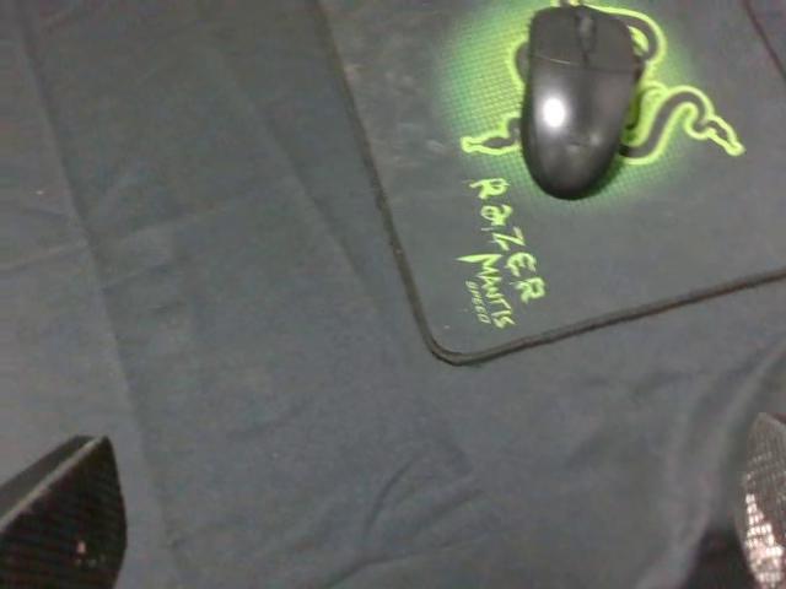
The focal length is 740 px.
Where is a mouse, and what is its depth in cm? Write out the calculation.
Position in the image: (585, 66)
Opposite edges: (524, 97), (628, 107)
Apparent size = sqrt((628 - 524)**2 + (107 - 97)**2) = 104 px
Real size ~ 5.2 cm
Depth = focal length * real size / apparent size = 740 * 5.2 / 104 = 37.0 cm
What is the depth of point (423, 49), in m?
0.425
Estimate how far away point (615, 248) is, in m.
0.390
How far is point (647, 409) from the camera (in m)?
0.366
